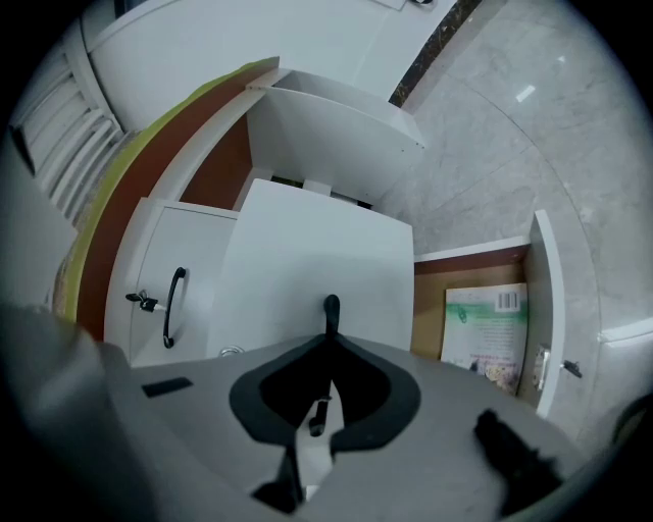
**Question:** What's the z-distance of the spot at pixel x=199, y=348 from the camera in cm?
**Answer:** 15.4 cm

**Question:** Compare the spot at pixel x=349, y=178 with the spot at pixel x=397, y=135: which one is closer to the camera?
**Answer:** the spot at pixel x=397, y=135

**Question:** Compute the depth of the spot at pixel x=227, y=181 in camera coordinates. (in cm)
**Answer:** 47.0 cm

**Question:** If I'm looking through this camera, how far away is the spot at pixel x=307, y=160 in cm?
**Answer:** 63.6 cm

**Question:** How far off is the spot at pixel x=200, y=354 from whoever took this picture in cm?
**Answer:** 15.3 cm

